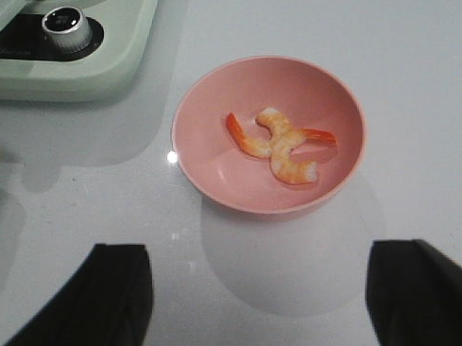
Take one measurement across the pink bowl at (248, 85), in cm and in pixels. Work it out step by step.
Physical span ≈ 13.1 cm
Opposite edges: (172, 135), (365, 135)
Apparent span = 365 - 172 = 193 px
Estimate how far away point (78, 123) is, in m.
0.404
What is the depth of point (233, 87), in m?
0.363
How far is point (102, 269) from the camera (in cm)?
9.9
